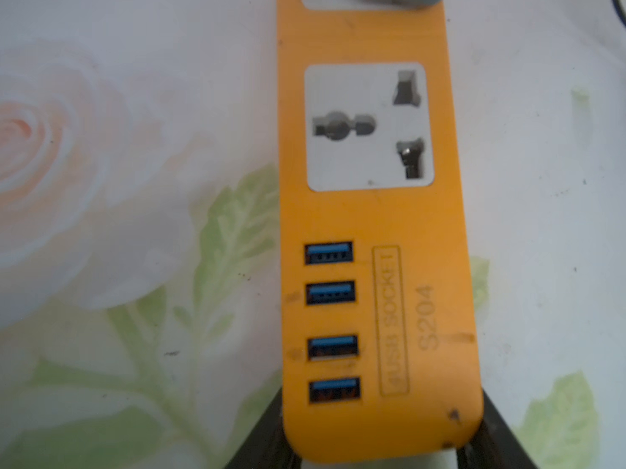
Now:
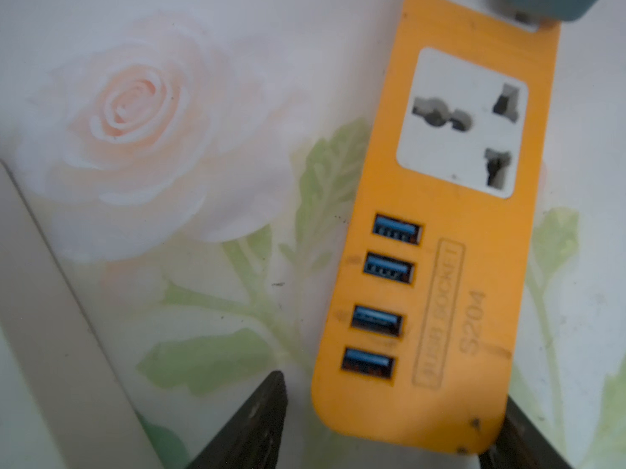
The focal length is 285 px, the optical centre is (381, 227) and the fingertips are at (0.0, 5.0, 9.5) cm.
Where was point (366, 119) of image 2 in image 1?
[272, 163]
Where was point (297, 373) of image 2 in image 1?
[192, 453]
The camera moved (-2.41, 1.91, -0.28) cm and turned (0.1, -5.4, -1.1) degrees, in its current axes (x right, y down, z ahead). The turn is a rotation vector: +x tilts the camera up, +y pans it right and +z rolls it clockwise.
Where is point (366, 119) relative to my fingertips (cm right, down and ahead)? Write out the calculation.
Same point in image 1: (272, 163)
Lens distortion: small
With the camera's turn undone = (272, 163) rotated by (-0.1, 5.4, 1.1) degrees = (303, 164)
Shift in x = 303 − 366 = -63 px
Pixels from centre = 303 − 381 = -78 px
Depth = (focal length × move right − pixels from centre × move ahead) ÷ shift = (285 × (-2.41) − (-78) × (-0.28)) ÷ (-63) = (-686.85 − 21.84) ÷ (-63) = -708.69 ÷ (-63) = 11.2 cm
Right of the camera ≈ -0.6 cm
Down from the camera ≈ -4.0 cm
From the fingertips = (right, down, depth) − fingertips = (-0.6, -4.0, 11.2) − (0.0, 5.0, 9.5) = (-0.6, -9.0, 1.7) cm
Between the fingers? no
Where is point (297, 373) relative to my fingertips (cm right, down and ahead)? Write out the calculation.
Same point in image 1: (192, 453)
Lens distortion: small
With the camera's turn undone = (192, 453) rotated by (-0.1, 5.4, 1.1) degrees = (224, 438)
Shift in x = 224 − 297 = -73 px
Pixels from centre = 224 − 381 = -157 px
Depth = (focal length × move right − pixels from centre × move ahead) ÷ shift = (285 × (-2.41) − (-157) × (-0.28)) ÷ (-73) = (-686.85 − 43.96) ÷ (-73) = -730.81 ÷ (-73) = 10.0 cm
Right of the camera ≈ -2.9 cm
Down from the camera ≈ 4.8 cm
From the fingertips = (right, down, depth) − fingertips = (-2.9, 4.8, 10.0) − (0.0, 5.0, 9.5) = (-2.9, -0.2, 0.5) cm
Between the fingers? maybe
